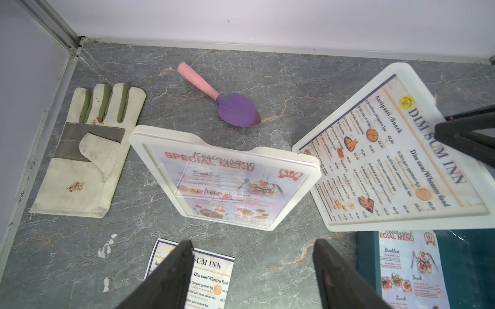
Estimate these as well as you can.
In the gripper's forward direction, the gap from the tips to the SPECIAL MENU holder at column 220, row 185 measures 0.095m.
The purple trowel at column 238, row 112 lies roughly 0.321m from the fingertips.
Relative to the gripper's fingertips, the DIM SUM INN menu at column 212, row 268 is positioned 0.064m left, 0.216m down and 0.120m forward.
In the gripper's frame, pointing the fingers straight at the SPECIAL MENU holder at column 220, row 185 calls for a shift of 0.032m left and 0.030m down.
